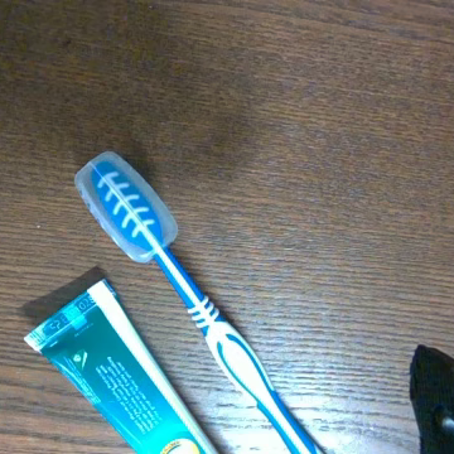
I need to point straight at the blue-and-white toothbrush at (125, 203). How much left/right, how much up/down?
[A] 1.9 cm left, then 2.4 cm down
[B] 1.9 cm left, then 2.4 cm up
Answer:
B
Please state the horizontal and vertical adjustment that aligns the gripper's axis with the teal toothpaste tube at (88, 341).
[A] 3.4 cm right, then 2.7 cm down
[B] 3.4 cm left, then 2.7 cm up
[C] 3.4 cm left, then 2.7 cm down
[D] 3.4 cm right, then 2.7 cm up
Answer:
C
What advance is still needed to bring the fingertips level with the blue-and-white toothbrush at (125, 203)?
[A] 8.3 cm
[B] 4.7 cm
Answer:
B
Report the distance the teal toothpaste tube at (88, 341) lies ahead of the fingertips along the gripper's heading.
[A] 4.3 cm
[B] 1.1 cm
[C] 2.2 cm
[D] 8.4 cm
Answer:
A
